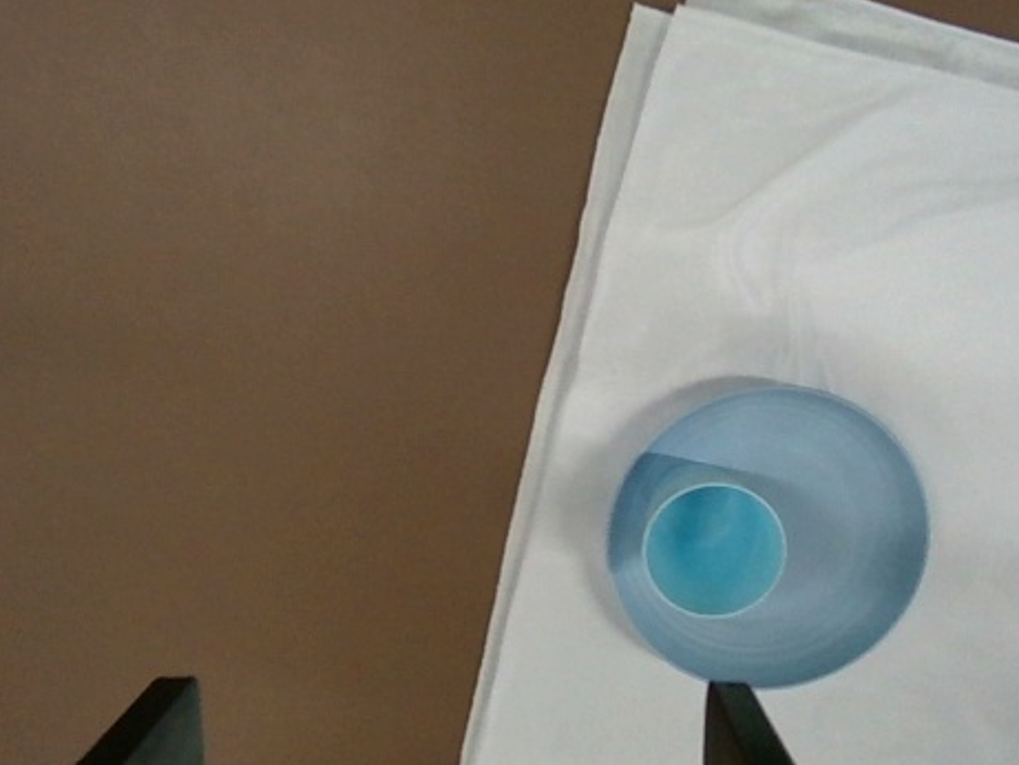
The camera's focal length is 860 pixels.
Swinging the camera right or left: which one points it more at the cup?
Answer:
right
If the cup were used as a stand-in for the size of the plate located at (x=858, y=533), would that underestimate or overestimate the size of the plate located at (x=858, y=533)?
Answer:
underestimate
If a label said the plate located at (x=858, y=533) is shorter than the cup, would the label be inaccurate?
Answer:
yes
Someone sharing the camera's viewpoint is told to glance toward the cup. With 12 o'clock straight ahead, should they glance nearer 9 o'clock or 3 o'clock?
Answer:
3 o'clock
